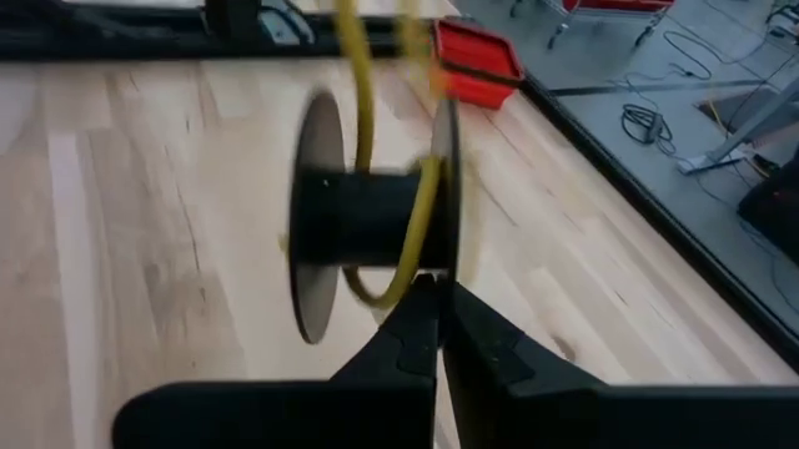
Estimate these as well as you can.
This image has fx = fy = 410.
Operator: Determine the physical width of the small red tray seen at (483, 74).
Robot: 108 mm.
